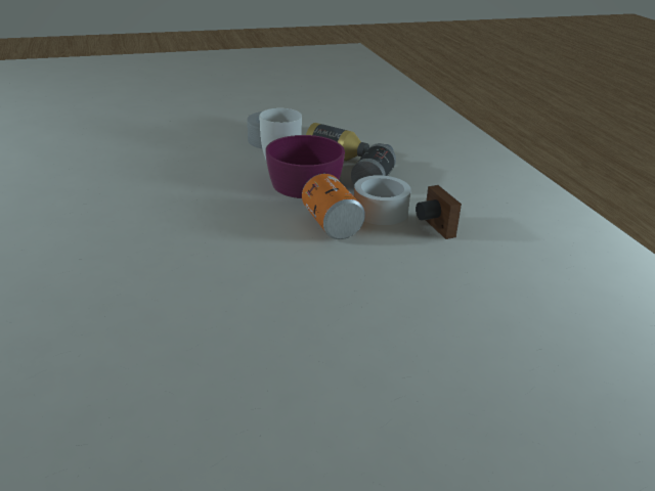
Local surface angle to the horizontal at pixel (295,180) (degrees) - 81 deg
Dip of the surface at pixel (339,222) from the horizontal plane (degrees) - 90 deg
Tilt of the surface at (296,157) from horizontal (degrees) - 78 deg
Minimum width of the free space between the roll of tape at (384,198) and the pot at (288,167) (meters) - 0.05 metres
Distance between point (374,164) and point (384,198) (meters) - 0.12 metres
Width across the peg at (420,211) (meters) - 0.03 metres
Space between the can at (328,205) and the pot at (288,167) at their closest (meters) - 0.04 metres
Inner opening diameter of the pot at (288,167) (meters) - 0.14 metres
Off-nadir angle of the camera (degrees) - 58 deg
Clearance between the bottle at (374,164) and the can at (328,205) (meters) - 0.08 metres
